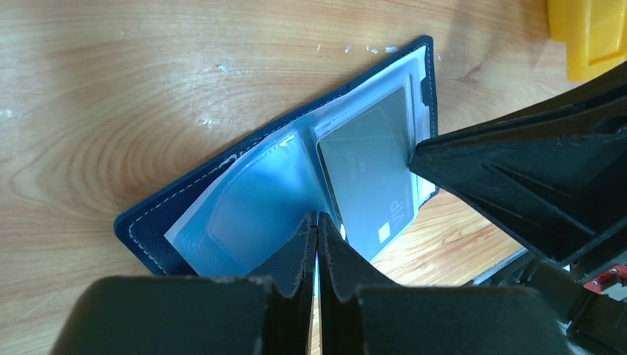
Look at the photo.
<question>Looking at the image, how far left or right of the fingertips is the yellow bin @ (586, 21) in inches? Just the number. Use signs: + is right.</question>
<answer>6.1</answer>
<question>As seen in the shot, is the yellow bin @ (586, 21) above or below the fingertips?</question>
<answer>above</answer>
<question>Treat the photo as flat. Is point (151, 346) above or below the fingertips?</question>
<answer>below</answer>
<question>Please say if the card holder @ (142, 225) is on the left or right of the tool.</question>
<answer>left</answer>
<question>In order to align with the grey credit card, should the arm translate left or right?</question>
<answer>right</answer>
